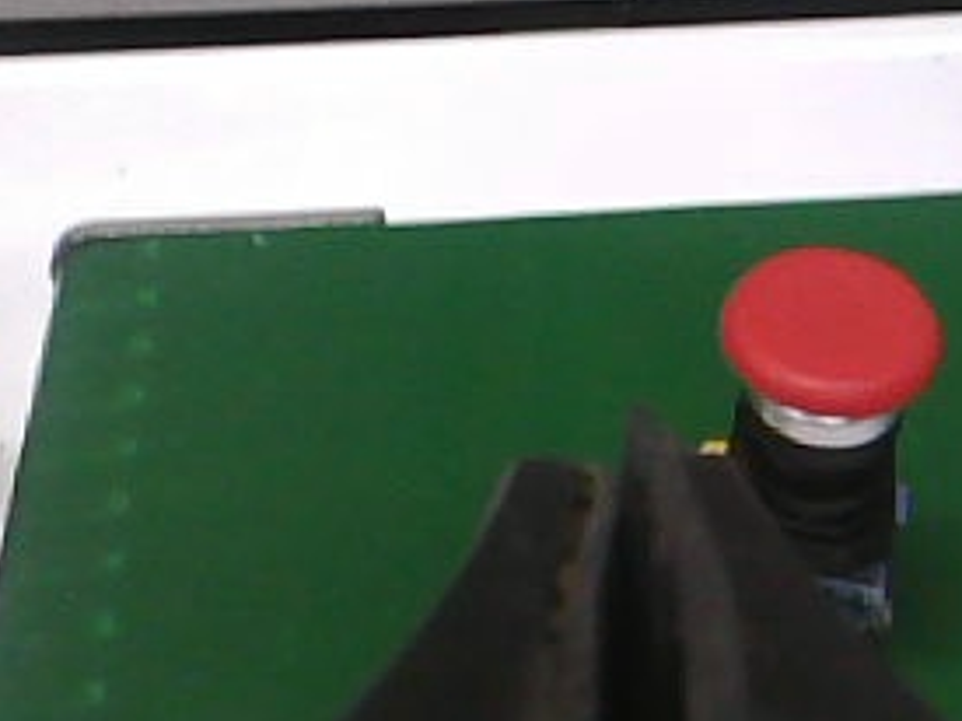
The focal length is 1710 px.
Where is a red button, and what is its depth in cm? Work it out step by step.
Position in the image: (827, 323)
Endpoints: (722, 332), (942, 332)
Apparent size = 942 − 722 = 220 px
Real size ≈ 3.8 cm
Depth = focal length × real size / apparent size = 1710 × 3.8 / 220 = 29.5 cm
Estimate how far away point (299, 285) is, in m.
0.405
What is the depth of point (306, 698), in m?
0.323
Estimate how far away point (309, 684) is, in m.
0.325
